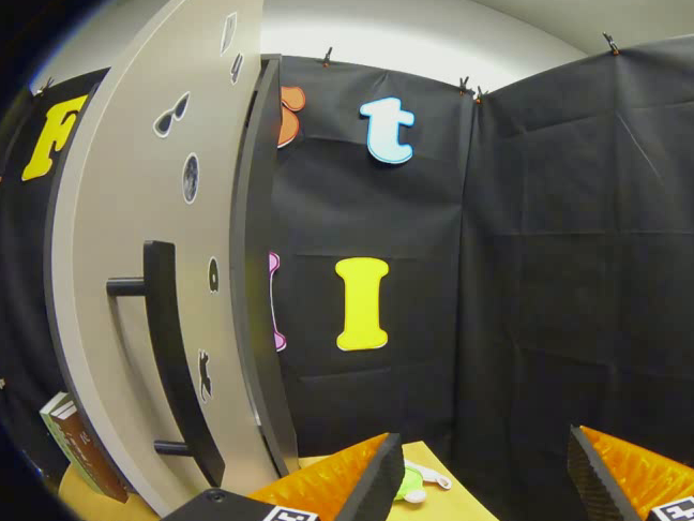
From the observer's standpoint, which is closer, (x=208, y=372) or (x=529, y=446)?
(x=208, y=372)

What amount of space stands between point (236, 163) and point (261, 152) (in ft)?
0.286

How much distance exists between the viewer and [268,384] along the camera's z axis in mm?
499

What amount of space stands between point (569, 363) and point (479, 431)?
1.603ft

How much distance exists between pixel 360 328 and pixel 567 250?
24.97 inches

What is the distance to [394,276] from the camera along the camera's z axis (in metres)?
1.045

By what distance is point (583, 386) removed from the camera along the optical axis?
24.96 inches

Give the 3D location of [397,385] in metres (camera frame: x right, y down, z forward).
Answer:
(0.142, 0.453, 1.038)

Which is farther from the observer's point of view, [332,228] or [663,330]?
[332,228]

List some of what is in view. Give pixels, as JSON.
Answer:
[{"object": "cabinet door", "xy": [155, 207]}]

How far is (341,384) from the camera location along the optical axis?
0.983 metres

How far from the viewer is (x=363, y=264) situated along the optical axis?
1.015 metres

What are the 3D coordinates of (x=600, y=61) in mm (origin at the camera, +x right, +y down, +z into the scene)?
(610, -661, 609)

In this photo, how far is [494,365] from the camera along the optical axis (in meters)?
0.938

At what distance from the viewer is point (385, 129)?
1031 millimetres

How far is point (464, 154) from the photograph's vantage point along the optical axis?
3.701ft

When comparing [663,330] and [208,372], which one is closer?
[208,372]

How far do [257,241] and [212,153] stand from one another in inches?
8.92
